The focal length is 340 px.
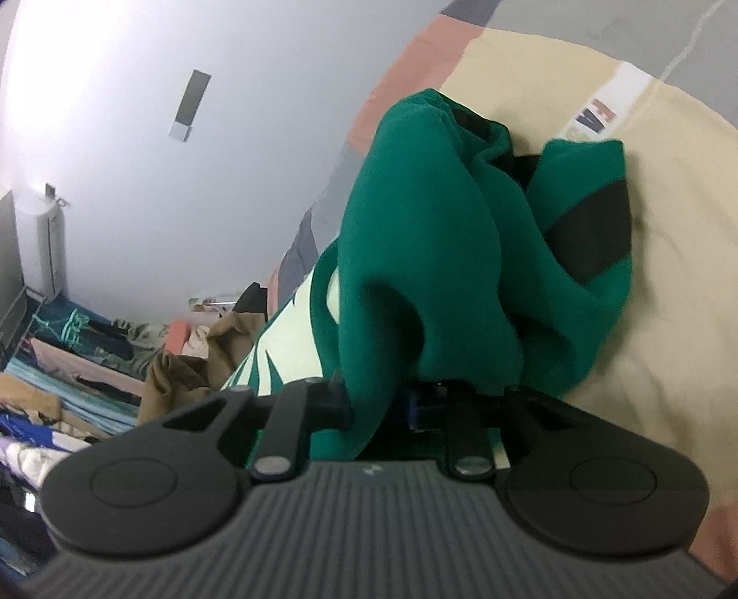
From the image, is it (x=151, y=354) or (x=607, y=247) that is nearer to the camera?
(x=607, y=247)

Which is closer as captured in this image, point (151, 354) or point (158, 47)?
point (158, 47)

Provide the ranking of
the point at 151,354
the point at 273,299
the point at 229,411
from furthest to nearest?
the point at 151,354 > the point at 273,299 > the point at 229,411

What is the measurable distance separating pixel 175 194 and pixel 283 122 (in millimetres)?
680

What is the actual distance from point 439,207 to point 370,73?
60.45 inches

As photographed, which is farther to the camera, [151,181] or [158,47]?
[151,181]

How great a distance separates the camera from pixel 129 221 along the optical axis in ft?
5.053

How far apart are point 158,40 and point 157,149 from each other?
55.1cm

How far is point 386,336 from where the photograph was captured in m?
0.093

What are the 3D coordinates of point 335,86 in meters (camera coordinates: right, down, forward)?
(-0.169, -0.886, 1.332)

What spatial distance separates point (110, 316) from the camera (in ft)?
6.310

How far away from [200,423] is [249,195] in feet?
5.616

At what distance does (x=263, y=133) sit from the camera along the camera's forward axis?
4.653 feet

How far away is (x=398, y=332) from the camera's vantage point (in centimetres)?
9.4

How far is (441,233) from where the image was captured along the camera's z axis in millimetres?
87

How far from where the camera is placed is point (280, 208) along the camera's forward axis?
1689mm

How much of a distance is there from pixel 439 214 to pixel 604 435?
6.8 centimetres

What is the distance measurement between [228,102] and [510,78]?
4.789 feet

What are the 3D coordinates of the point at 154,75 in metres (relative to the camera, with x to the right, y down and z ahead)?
(-0.994, -0.961, 1.099)

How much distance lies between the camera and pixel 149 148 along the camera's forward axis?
4.341 ft

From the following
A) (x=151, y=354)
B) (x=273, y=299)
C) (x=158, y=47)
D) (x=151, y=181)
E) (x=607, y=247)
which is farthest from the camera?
(x=151, y=354)

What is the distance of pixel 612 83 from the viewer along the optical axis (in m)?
0.139

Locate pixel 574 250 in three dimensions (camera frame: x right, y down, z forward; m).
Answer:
(0.087, -0.016, 0.131)
